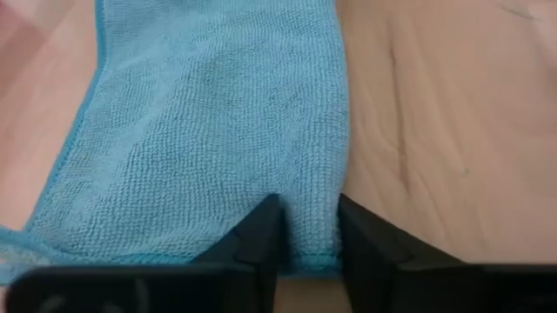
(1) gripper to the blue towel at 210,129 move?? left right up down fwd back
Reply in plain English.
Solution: Shift 41 mm left, 26 mm up and 22 mm forward.
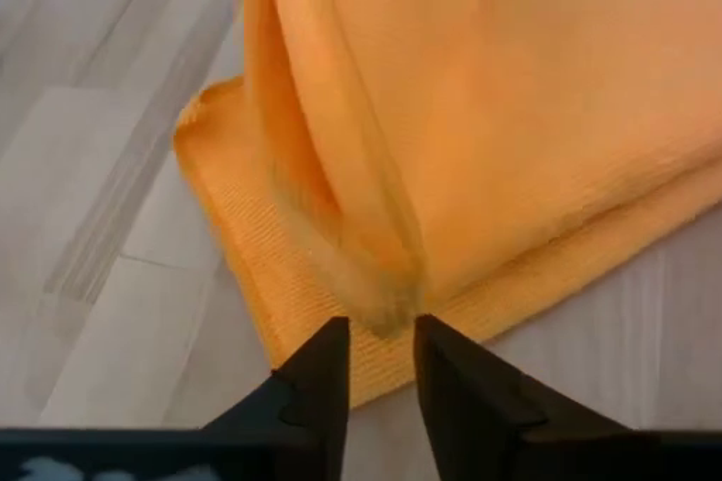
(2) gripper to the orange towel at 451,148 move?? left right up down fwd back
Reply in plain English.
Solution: Shift 25 mm right, 37 mm up and 51 mm forward.
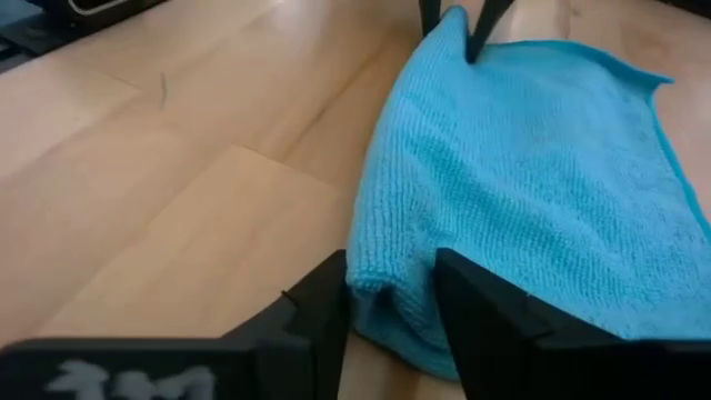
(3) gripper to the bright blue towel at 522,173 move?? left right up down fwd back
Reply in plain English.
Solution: Shift 61 mm right, 13 mm up and 54 mm forward.
